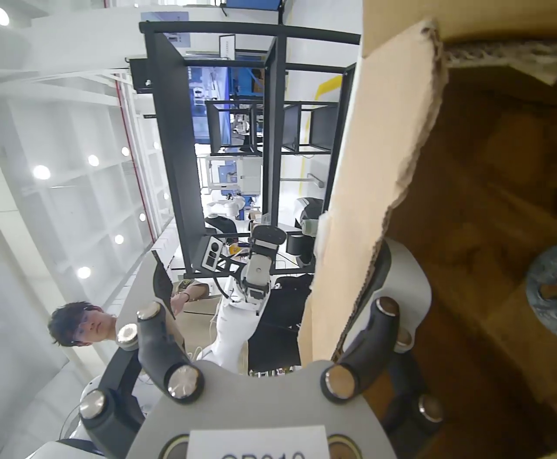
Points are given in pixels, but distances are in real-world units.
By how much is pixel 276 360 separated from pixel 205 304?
0.367 meters

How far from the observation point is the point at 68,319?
32.66 inches

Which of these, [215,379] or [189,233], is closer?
[215,379]

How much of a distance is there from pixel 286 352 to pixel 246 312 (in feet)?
1.639

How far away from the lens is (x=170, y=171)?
61.3 centimetres

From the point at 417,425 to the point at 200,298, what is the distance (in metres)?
0.949

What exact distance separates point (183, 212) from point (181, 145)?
215 mm

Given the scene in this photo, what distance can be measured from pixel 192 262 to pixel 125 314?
73.3 centimetres

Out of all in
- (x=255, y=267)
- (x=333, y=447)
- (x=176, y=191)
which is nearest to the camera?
(x=333, y=447)

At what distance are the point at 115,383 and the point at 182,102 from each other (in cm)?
83.0

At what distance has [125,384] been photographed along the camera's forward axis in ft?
0.222

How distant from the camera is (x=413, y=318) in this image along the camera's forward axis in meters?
0.075

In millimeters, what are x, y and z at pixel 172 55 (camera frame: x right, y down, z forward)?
(-297, -507, 595)

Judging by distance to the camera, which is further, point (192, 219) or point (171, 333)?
point (192, 219)

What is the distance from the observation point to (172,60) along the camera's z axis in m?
0.601

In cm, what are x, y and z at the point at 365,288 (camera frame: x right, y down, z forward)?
(3.9, 2.6, 8.8)

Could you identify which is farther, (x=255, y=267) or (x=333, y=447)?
(x=255, y=267)

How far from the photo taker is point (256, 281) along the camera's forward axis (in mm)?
372

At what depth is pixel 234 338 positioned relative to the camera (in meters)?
0.526

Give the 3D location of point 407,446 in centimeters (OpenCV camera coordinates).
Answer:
(3.8, 6.1, 5.3)

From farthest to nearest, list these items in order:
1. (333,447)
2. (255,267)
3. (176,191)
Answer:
(176,191)
(255,267)
(333,447)

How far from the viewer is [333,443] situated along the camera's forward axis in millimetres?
46

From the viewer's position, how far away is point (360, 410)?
0.167 ft
